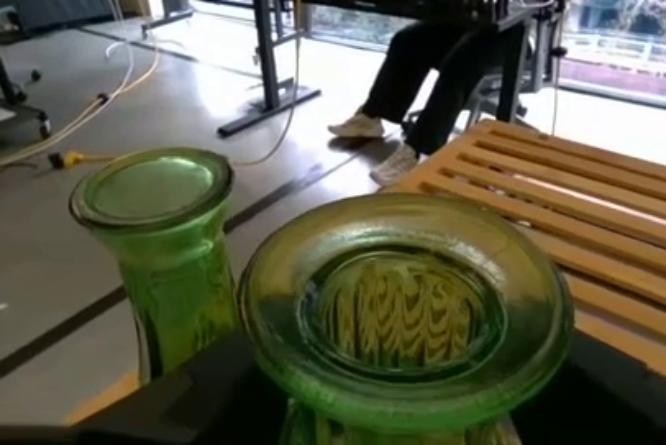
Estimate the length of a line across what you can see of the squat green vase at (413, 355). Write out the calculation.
Actual size ≈ 4.1 cm
Edge pixels: (258, 355), (565, 355)
Size in pixels = 565 - 258 = 307 px
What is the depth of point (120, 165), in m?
0.126
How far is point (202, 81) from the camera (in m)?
3.576
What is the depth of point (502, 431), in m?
0.076
